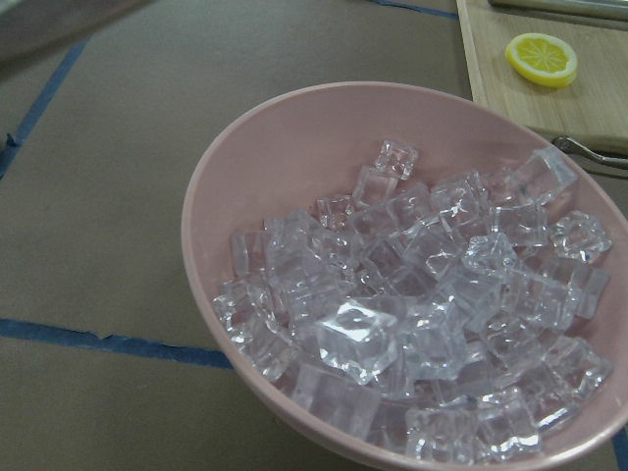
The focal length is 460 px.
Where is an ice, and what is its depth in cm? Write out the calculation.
Position in the image: (579, 235)
Opposite edges: (562, 217), (595, 260)
Size in the image = √((595 − 562)² + (260 − 217)²) = 54 px
Actual size ≈ 2.6 cm
Distance = focal length × actual size ÷ size in the image = 460 × 2.6 ÷ 54 = 22.1 cm
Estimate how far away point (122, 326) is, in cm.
25.5
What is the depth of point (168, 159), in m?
0.324
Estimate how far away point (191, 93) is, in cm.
36.4
